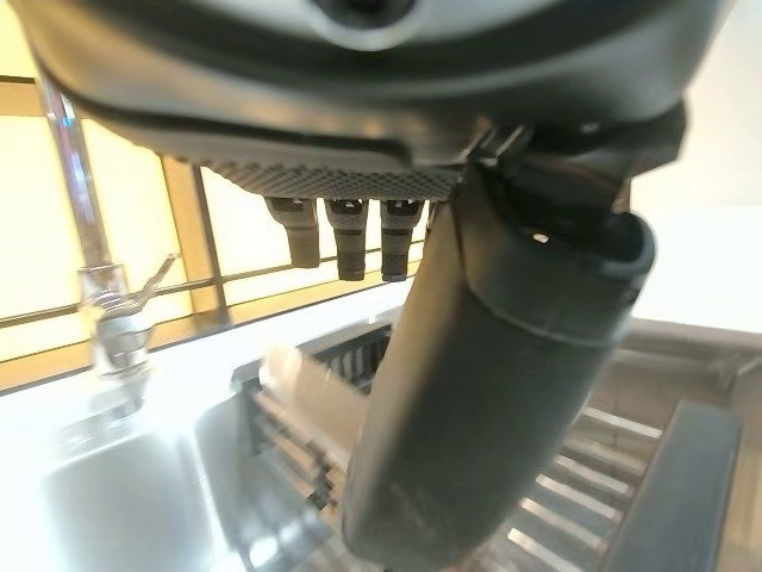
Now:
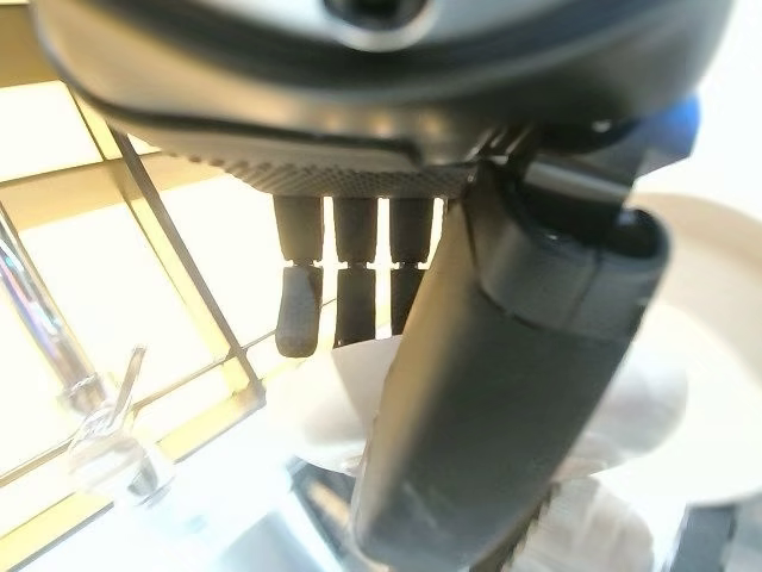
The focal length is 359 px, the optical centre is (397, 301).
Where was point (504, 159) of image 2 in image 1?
on the gripper
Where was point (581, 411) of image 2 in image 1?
on the gripper
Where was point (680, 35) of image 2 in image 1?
on the gripper
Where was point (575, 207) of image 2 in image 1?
on the gripper
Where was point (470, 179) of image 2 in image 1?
on the gripper
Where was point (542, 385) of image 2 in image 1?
on the gripper
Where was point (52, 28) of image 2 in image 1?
on the gripper
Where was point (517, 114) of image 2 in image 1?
on the gripper
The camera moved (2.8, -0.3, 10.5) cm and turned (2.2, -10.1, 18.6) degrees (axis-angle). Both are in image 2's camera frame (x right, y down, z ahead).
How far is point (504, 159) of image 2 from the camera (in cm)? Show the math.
In image 1: it moves with the camera, so can't triangulate
Depth ~ 5.7 cm
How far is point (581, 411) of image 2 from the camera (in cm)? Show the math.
In image 1: it moves with the camera, so can't triangulate
Depth ~ 6.7 cm
